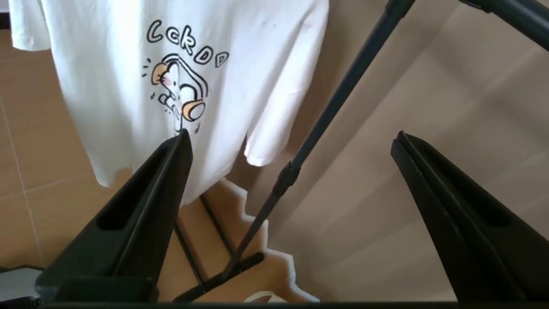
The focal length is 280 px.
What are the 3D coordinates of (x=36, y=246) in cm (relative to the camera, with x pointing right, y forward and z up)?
(-79.9, 92.1, -31.3)

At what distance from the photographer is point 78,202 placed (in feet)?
3.413

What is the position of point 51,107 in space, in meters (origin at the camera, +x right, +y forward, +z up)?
(-0.972, 1.195, 0.206)

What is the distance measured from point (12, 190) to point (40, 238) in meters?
0.214

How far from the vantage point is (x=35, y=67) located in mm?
1267

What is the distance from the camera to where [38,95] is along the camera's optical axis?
1.202 m

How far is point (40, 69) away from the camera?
4.162 feet

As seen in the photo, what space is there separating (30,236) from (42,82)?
71.8 cm

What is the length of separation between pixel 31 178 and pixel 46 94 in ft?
1.391

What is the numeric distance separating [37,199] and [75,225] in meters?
0.168

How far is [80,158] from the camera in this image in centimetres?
113.4

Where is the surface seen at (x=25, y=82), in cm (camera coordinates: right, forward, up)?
(-110.1, 121.1, 32.1)

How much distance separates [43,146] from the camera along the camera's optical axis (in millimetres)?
1100

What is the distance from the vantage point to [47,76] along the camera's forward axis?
127.1 cm

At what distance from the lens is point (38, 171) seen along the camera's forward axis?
3.426 feet

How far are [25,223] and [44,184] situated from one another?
0.150m

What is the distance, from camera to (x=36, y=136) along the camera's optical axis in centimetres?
111.0
